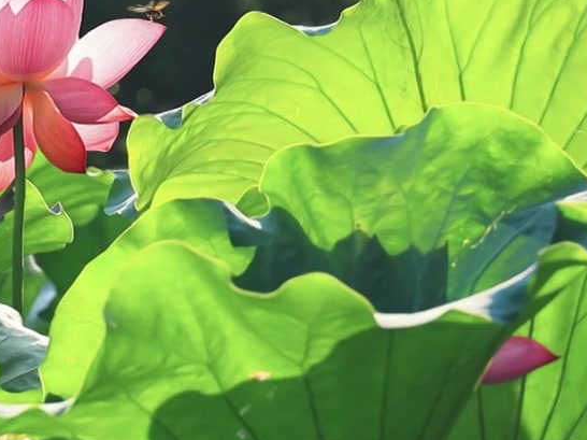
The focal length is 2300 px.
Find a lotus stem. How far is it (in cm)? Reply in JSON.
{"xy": [18, 217], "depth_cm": 179.7}
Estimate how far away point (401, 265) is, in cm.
158.6
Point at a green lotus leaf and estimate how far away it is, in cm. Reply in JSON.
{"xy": [390, 226], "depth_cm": 159.7}
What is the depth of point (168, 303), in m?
1.436
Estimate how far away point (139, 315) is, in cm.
143.6
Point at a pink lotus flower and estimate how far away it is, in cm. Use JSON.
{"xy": [12, 71], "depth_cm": 182.5}
